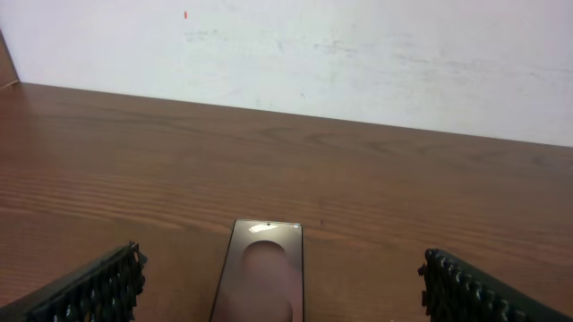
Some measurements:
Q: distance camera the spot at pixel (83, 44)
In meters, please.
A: Approx. 0.544 m.
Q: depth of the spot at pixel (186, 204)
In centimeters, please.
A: Approx. 34.6 cm.
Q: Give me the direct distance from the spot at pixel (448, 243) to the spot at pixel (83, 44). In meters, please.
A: Approx. 0.691 m.
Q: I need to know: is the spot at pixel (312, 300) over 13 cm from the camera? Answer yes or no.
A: Yes.
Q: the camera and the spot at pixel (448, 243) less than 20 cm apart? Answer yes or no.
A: No.
